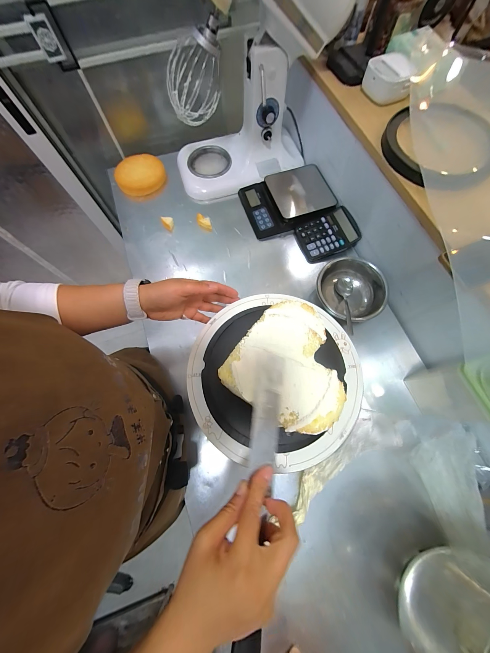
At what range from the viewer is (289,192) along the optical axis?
65.3 centimetres

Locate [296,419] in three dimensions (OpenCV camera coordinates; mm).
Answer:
(64, 115, 280)

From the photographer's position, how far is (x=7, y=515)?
0.13 m

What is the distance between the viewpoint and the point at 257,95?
0.57 m

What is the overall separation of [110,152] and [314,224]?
1195 mm

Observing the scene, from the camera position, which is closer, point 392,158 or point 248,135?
point 392,158

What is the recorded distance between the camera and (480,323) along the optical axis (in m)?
0.36

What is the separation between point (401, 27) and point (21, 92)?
95.0 centimetres

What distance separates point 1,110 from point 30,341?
832 millimetres

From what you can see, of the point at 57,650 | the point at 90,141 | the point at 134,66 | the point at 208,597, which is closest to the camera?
the point at 57,650

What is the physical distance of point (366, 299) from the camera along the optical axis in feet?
1.76

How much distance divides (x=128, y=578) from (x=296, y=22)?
6.285 ft

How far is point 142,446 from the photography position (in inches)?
9.49

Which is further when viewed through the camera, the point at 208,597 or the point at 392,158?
the point at 392,158

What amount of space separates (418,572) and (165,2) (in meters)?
1.20

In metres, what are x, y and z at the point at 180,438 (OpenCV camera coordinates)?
(-0.114, 0.198, 0.404)

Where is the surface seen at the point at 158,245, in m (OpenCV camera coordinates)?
(-0.248, -0.232, 0.653)

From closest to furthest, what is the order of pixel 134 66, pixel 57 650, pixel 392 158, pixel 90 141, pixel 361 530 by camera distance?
pixel 57 650 < pixel 392 158 < pixel 361 530 < pixel 134 66 < pixel 90 141

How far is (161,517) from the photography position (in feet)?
1.26

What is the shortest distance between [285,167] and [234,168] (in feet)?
0.52

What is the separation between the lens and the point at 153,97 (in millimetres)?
1061

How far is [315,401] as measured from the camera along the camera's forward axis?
0.28 metres

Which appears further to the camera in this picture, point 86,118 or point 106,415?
point 86,118
